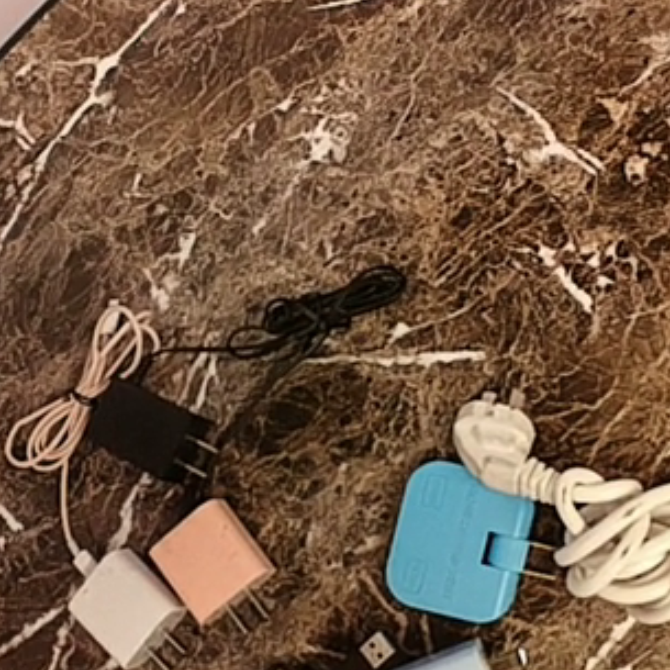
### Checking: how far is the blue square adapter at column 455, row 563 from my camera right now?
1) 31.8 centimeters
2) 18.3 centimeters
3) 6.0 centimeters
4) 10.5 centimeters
1

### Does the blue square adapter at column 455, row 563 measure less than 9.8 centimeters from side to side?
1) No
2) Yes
2

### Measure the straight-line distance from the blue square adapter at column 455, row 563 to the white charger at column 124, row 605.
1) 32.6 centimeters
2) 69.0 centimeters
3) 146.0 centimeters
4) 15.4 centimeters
4

